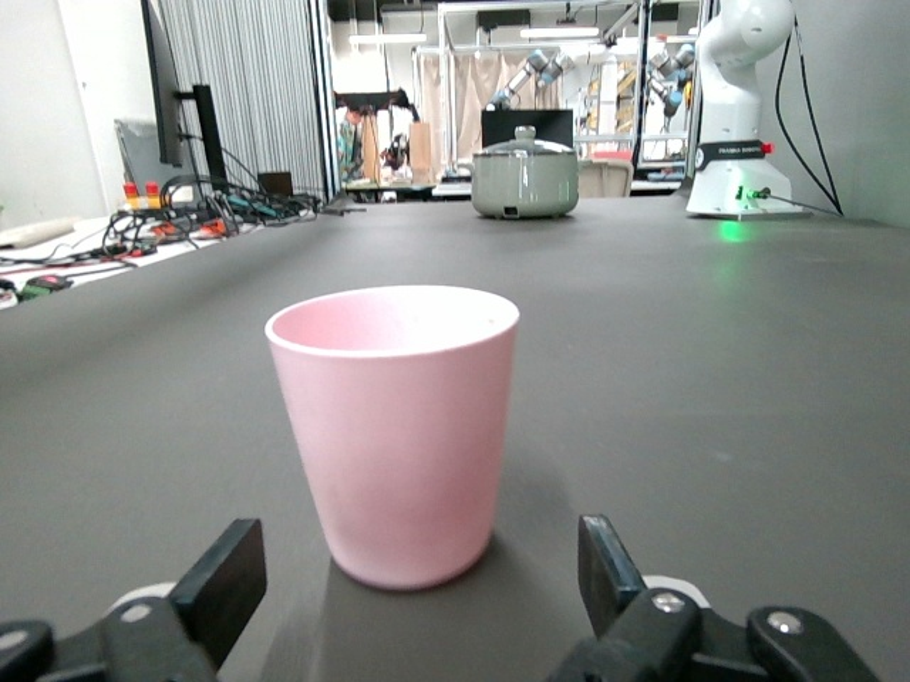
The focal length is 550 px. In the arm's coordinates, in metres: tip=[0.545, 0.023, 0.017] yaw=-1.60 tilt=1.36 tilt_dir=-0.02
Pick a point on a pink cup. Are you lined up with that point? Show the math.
Pink cup: at (394, 428)
Spot straight below the gripper: (424, 555)
Error right in the picture ≈ -0.004 m
Error up in the picture ≈ -0.007 m (as if seen from straight overhead; perspective puts the point's pixel above the landing spot)
Picture right, in the arm's axes = (cos(yaw), sin(yaw)) = (cos(-1.60), sin(-1.60)) = (-0.029, -1.000)
Picture up, in the arm's axes = (-sin(yaw), cos(yaw)) = (1.000, -0.029)
Move = error right * picture right + error up * picture up = -0.004 * (-0.029, -1.000) + (-0.007) * (1.000, -0.029) = (-0.007, 0.004) m
New position = tip + move = (0.545, 0.023) + (-0.007, 0.004) = (0.538, 0.027) m
Distance to move = sqrt((-0.007)^2 + 0.004^2) = 0.008 m
Lined up (within 0.02 m)? 0.008 < 0.02, so yes
